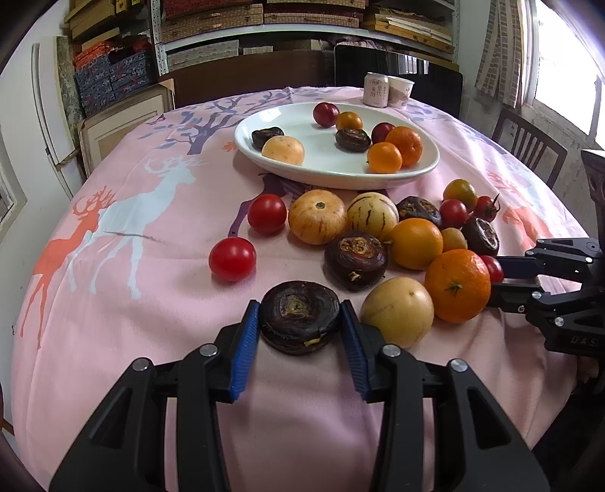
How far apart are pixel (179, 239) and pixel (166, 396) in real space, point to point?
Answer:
About 139 millimeters
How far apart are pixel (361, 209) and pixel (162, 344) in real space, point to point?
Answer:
About 158 millimeters
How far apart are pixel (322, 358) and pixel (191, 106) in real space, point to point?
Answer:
About 684 millimeters
